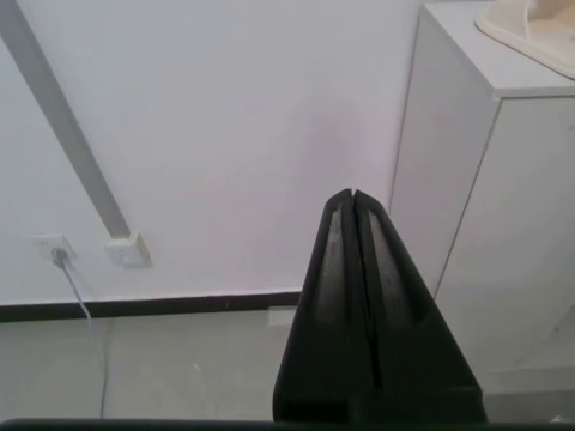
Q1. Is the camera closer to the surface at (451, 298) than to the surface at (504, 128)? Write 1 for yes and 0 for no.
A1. 0

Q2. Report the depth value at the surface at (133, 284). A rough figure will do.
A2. 0.82 m.

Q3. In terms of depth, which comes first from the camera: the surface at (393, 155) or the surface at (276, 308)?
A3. The surface at (393, 155).

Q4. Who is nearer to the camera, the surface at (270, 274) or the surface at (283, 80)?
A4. The surface at (283, 80).

